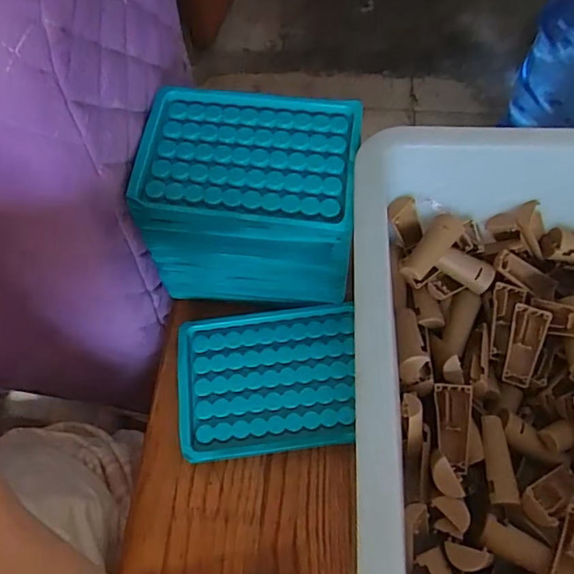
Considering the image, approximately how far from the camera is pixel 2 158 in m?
0.267

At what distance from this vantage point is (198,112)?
345 mm

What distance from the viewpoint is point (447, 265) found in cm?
34.8

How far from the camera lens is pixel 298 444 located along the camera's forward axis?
345 mm

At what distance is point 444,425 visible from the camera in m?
0.312

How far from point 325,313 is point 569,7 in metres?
0.776

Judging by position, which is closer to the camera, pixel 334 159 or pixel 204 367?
pixel 334 159

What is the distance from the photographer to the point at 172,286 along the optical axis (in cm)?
39.3

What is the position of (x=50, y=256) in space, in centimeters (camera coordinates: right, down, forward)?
(-14.2, -1.8, 32.5)

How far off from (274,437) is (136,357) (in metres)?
0.136

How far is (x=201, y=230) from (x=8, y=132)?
0.368 feet

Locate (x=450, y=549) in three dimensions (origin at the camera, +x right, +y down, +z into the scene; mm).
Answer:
(82, 133, 274)

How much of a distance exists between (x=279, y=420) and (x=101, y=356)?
154 millimetres

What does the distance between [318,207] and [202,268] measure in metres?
0.097

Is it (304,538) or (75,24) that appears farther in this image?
(304,538)

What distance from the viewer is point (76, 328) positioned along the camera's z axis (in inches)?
15.12

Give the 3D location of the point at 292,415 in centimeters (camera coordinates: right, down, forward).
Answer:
(0.3, 8.4, 35.4)

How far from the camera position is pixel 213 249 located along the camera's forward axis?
34.1 cm

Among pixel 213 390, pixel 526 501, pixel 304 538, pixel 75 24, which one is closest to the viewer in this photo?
pixel 75 24

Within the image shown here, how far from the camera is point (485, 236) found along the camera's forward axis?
36.8cm

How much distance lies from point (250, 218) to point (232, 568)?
20.8 cm

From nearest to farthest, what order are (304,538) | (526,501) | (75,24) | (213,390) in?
1. (75,24)
2. (526,501)
3. (304,538)
4. (213,390)

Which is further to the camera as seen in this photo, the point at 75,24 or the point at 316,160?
the point at 316,160
